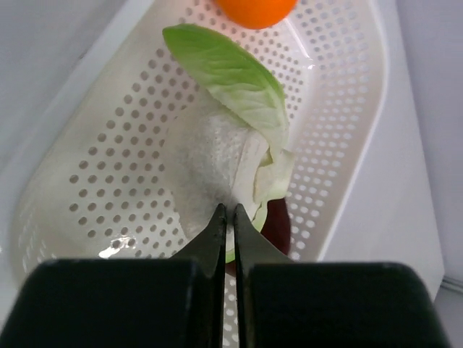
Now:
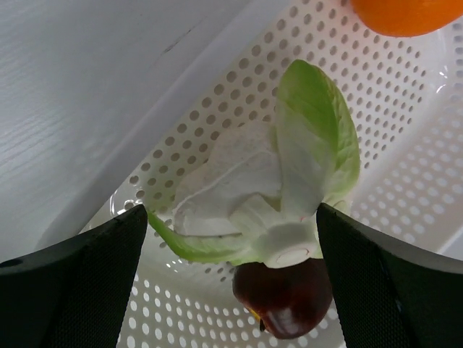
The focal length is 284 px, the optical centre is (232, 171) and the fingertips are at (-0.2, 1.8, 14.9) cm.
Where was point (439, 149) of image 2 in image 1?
[327, 115]
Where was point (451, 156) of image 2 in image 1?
[336, 116]
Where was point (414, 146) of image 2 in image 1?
[309, 117]
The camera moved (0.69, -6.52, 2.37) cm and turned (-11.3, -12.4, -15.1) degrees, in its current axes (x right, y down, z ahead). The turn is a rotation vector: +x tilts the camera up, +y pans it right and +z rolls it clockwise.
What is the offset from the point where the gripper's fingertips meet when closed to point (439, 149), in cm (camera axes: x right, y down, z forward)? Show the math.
In image 1: (327, 115)
Lens distortion: small
Without the rotation = (327, 115) rotated by (11.3, 12.4, 15.1) degrees = (431, 85)
Shift in y = 85 − 149 = -64 px
Pixels from centre = 85 − 171 = -86 px
Depth = (focal length × move down − pixels from centre × move ahead) / shift = (284 × (-6.52) − (-86) × 2.37) / (-64) = (-1851.68 − (-203.82)) / (-64) = -1647.86 / (-64) = 25.7 cm
Right of the camera ≈ 19.0 cm
Down from the camera ≈ -1.9 cm
From the fingertips = (right, down, depth) − fingertips = (19.0, -1.9, 25.7) − (-0.2, 1.8, 14.9) = (19.2, -3.7, 10.8) cm
Would closing now pinch that exact spot? no
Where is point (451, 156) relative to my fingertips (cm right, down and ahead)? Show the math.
In image 1: (336, 116)
Lens distortion: small
Without the rotation = (336, 116) rotated by (11.3, 12.4, 15.1) degrees = (442, 89)
Shift in y = 89 − 156 = -67 px
Pixels from centre = 89 − 171 = -82 px
Depth = (focal length × move down − pixels from centre × move ahead) / shift = (284 × (-6.52) − (-82) × 2.37) / (-67) = (-1851.68 − (-194.34)) / (-67) = -1657.34 / (-67) = 24.7 cm
Right of the camera ≈ 19.3 cm
Down from the camera ≈ -1.2 cm
From the fingertips = (right, down, depth) − fingertips = (19.3, -1.2, 24.7) − (-0.2, 1.8, 14.9) = (19.5, -3.0, 9.8) cm
Would closing now pinch that exact spot? no
